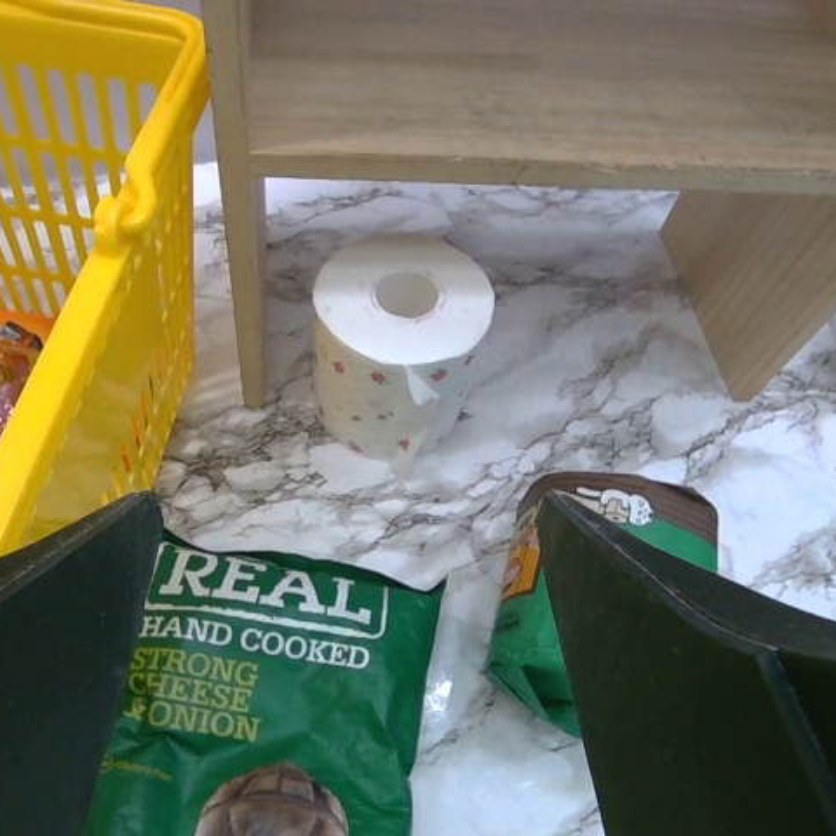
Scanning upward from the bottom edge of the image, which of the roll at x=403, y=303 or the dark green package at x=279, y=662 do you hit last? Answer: The roll.
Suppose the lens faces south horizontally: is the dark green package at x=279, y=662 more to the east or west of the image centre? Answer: East.
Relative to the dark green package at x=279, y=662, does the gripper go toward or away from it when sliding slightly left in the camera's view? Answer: Toward.
